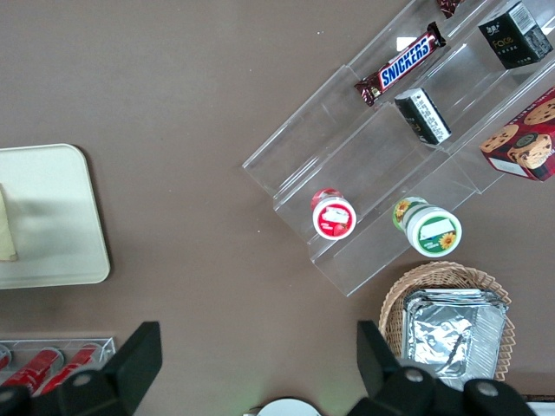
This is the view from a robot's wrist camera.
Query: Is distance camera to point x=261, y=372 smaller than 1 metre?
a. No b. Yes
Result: b
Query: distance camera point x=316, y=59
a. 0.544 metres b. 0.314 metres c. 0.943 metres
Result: a
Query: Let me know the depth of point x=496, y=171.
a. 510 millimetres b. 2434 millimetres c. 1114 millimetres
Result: a
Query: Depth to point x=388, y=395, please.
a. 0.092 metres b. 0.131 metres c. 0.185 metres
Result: a
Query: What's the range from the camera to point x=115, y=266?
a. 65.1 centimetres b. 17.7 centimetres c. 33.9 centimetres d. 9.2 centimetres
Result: a
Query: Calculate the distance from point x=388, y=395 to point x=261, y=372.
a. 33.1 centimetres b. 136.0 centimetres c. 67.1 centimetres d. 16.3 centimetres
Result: c
